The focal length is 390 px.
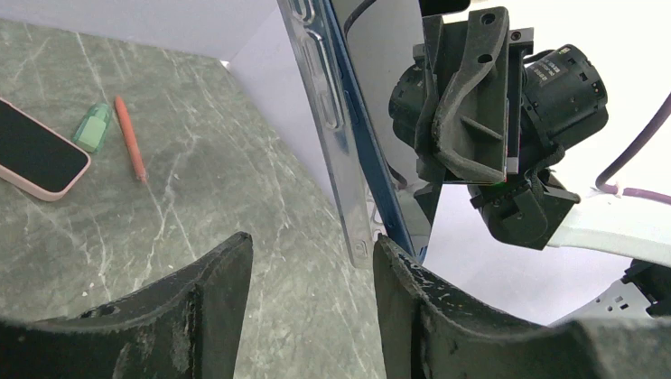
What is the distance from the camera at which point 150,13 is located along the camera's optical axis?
1.985 feet

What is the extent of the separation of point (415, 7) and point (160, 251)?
345 millimetres

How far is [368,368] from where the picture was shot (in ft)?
1.832

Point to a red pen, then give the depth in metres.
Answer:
[130, 139], 0.471 metres

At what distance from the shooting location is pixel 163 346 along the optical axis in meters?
0.069

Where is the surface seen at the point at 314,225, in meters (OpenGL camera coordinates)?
(-0.037, -0.064, -0.700)

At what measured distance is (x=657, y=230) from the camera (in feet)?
1.162

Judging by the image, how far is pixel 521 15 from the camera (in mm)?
694

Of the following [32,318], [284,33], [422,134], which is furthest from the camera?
[284,33]

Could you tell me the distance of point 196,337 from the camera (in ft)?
0.282

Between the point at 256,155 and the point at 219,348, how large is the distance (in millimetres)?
613

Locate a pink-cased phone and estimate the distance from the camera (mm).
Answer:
(10, 141), 347 mm

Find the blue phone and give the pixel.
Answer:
[379, 168]

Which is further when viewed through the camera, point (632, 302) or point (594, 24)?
point (594, 24)

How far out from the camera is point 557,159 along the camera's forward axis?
315 mm

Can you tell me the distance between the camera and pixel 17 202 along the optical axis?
330 millimetres

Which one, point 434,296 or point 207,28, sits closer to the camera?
point 434,296

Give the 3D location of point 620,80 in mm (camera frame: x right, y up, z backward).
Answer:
(487, 185, -668)

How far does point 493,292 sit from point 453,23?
68.5cm

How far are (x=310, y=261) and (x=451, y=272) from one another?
35.2 cm
